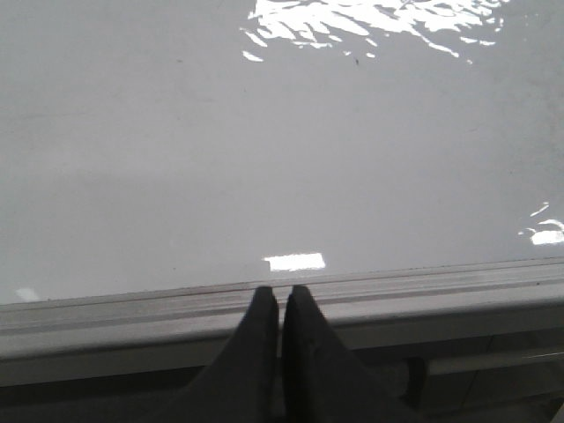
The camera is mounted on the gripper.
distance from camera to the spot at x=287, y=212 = 18.4 centimetres
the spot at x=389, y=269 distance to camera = 18.7 centimetres
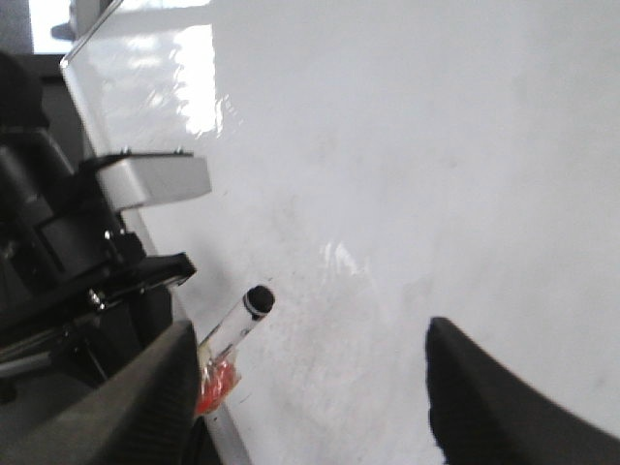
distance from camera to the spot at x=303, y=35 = 47.9 centimetres
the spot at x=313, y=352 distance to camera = 34.4 centimetres
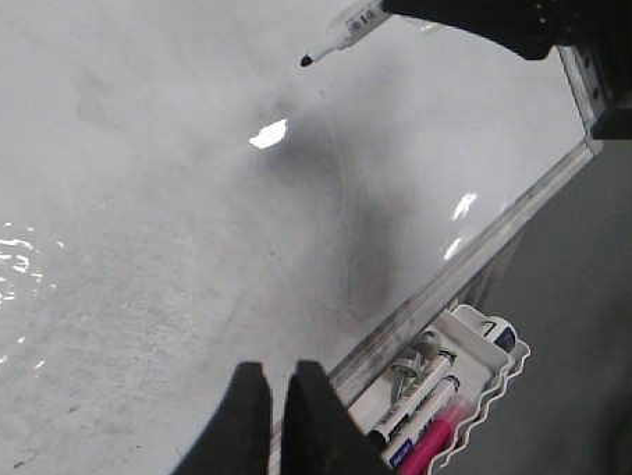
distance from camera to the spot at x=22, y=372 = 24.1 centimetres
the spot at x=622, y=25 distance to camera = 25.5 centimetres
